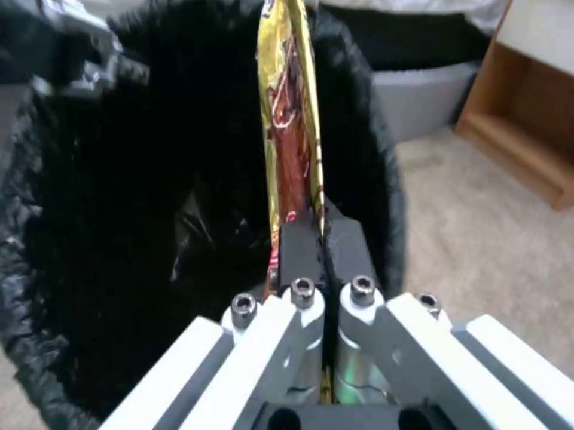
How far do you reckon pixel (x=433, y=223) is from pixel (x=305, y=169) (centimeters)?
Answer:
about 76.2 centimeters
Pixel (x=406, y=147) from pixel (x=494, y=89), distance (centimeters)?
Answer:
about 43.1 centimeters
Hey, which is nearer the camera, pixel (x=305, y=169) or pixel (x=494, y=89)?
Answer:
pixel (x=305, y=169)
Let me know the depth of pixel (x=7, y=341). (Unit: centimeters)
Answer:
about 15.4 centimeters
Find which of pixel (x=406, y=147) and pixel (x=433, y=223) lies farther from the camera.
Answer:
pixel (x=406, y=147)
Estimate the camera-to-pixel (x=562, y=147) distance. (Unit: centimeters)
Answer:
about 101.7 centimeters
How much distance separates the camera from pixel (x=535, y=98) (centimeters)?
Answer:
about 111.4 centimeters
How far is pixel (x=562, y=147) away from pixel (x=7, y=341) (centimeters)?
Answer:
about 142.8 centimeters
